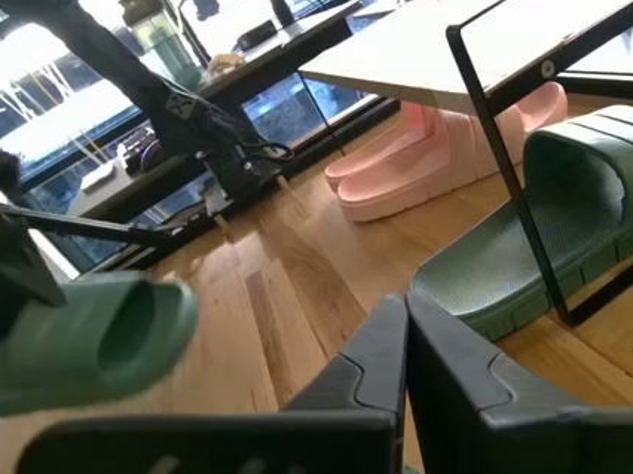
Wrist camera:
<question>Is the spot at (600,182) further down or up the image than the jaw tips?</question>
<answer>Up</answer>
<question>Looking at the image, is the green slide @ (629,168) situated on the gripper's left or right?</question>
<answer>right</answer>
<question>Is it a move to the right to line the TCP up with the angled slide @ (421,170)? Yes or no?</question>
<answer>Yes</answer>
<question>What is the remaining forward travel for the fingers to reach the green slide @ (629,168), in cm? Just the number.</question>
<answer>16.9</answer>
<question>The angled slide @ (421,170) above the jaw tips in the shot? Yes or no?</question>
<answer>Yes</answer>
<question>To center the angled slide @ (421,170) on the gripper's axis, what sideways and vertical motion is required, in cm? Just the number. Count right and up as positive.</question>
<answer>(4.7, -5.7)</answer>
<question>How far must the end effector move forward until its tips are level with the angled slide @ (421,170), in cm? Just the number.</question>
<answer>37.4</answer>
